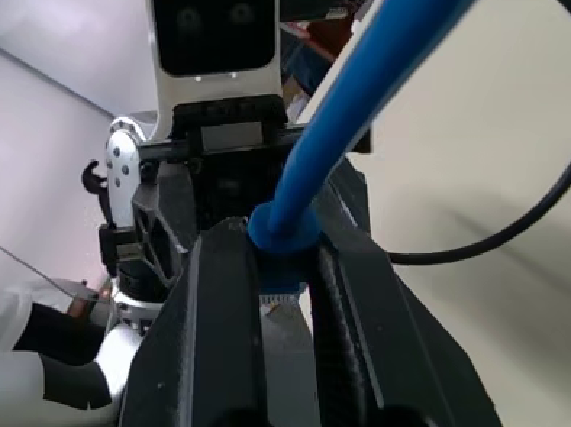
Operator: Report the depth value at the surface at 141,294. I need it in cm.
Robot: Maybe 32.2 centimeters.
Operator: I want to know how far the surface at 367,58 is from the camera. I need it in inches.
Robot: 2.1 inches, roughly.
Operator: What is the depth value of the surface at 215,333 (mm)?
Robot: Maybe 66 millimeters.
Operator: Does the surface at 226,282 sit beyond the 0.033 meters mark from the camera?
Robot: yes
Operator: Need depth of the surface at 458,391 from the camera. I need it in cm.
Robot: It's 6.5 centimeters away.
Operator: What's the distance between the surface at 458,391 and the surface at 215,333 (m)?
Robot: Estimated: 0.027 meters.
